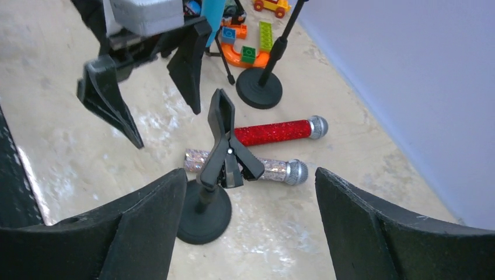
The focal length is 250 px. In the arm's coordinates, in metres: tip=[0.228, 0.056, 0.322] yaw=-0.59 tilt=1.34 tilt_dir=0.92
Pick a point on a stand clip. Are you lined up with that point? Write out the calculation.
Stand clip: pixel (225, 146)
Spot straight below the gripper: (196, 251)
Gap right in the image ≈ -0.010 m (measured parallel to the ground, though from here the point appears right of the landing spot)
Gap up in the image ≈ 0.045 m
Image right, in the arm's axes = (cos(yaw), sin(yaw)) = (cos(-0.59), sin(-0.59)) = (0.831, -0.556)
Image up, in the arm's axes = (-sin(yaw), cos(yaw)) = (0.556, 0.831)
Move = gap right * image right + gap up * image up = -0.010 * (0.831, -0.556) + 0.045 * (0.556, 0.831) = (0.017, 0.043) m
New position = tip + move = (0.228, 0.056) + (0.017, 0.043) = (0.245, 0.099) m
Distance to move = sqrt(0.017^2 + 0.043^2) = 0.046 m
Lined up (within 0.02 m)? 0.046 >= 0.02, so no
